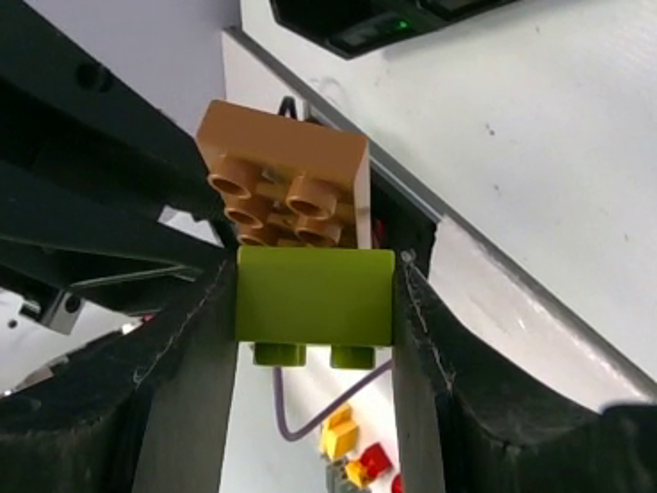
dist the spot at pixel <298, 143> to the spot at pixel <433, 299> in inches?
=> 1.6 inches.
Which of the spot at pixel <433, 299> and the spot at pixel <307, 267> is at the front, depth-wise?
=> The spot at pixel <433, 299>.
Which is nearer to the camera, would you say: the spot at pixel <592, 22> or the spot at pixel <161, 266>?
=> The spot at pixel <161, 266>.
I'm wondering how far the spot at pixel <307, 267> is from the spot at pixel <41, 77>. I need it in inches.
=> 3.4 inches.
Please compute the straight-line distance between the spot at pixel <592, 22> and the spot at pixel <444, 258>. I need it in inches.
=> 9.6 inches.
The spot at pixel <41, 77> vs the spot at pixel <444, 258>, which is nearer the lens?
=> The spot at pixel <41, 77>.
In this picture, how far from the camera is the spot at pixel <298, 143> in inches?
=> 5.2 inches.
